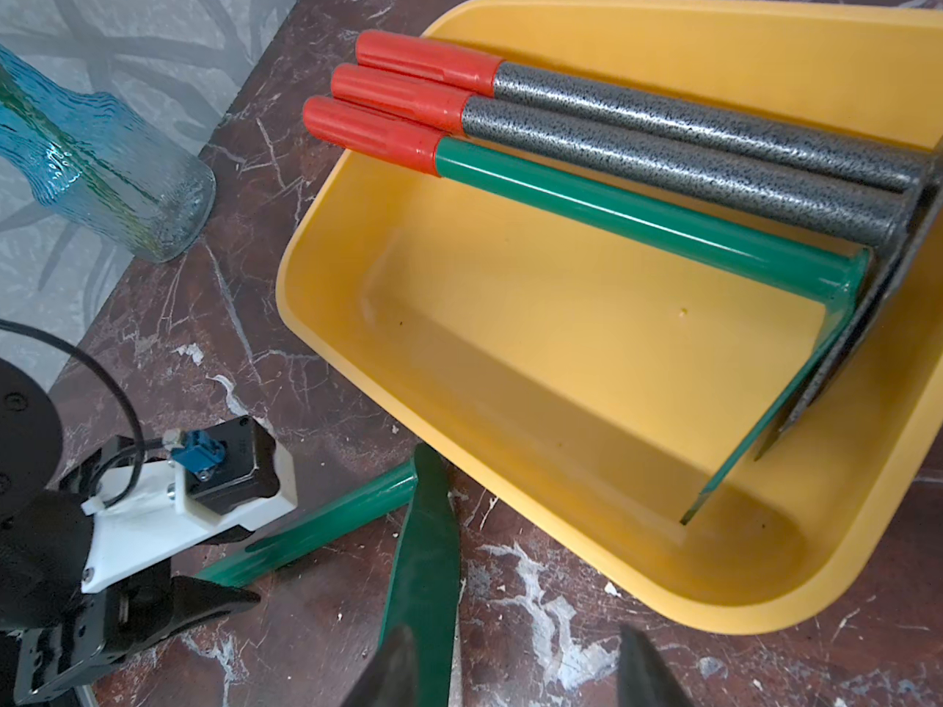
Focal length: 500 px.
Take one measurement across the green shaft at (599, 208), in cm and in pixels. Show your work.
True span ≈ 22.8 cm
Edges: (436, 164), (860, 281)
Span in pixels = sqrt((860 - 436)^2 + (281 - 164)^2) = 440 px
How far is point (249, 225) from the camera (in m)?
0.51
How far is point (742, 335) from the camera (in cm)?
25.9
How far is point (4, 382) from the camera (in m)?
0.17
